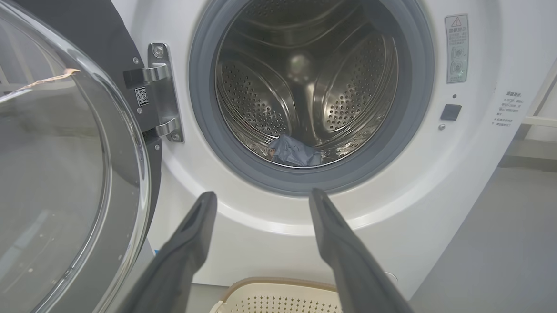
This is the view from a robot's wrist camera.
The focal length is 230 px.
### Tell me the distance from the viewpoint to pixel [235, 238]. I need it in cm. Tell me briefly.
The image puts pixel [235, 238] at a depth of 44.8 centimetres.

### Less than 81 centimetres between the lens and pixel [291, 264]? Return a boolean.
True

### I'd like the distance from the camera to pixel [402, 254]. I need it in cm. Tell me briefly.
The z-distance from the camera to pixel [402, 254] is 45.2 centimetres.

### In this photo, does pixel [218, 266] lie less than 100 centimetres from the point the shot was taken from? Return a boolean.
True

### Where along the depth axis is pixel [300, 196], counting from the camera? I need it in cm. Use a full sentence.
The distance from the camera to pixel [300, 196] comes out to 41.9 centimetres.

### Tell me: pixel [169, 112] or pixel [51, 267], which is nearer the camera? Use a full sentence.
From the camera's viewpoint, the closer of pixel [169, 112] and pixel [51, 267] is pixel [51, 267].

